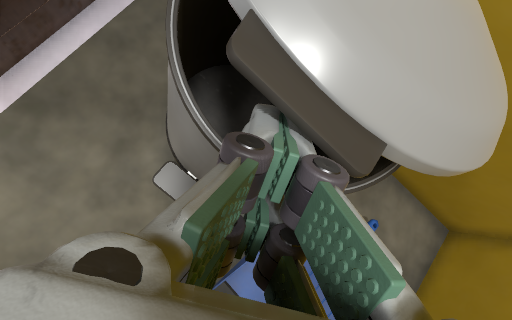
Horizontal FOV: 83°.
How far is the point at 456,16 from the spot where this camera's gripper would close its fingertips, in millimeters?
121

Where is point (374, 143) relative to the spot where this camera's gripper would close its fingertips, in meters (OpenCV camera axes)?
(0.044, -0.012, -0.013)

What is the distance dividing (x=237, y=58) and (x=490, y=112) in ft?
0.45

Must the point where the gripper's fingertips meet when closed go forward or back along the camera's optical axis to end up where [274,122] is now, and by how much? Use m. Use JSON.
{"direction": "back", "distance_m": 0.019}

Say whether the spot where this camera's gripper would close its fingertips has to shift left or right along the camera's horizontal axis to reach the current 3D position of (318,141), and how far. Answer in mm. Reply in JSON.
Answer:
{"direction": "right", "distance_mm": 19}

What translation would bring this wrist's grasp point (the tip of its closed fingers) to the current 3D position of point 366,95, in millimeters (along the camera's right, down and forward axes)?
(40, -30, -16)

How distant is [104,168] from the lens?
1.625ft

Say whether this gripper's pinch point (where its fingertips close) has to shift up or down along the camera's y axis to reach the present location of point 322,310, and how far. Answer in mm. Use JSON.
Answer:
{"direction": "down", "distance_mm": 40}

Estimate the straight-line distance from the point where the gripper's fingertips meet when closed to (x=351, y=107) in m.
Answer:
0.04

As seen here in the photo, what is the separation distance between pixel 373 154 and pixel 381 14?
0.06 meters

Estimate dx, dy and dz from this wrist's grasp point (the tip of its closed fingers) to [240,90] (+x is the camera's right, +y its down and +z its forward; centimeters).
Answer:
(-3.3, -13.8, 42.3)

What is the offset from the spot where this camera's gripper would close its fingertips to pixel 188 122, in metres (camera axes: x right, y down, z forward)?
(-0.059, -0.036, 0.109)

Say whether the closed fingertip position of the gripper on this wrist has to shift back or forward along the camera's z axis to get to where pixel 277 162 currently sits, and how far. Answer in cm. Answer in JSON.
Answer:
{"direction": "back", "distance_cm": 3.6}

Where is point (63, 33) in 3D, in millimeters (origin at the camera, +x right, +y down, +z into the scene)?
(-330, -217, 495)

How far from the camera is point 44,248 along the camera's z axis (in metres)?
0.46

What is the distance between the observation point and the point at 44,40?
1.584 ft

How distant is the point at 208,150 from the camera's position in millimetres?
245

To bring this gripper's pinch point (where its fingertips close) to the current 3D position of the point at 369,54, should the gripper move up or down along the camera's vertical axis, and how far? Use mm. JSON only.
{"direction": "up", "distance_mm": 45}

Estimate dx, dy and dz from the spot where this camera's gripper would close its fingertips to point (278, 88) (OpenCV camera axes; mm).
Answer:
(4, -29, -31)

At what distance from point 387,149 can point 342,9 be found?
0.06 meters
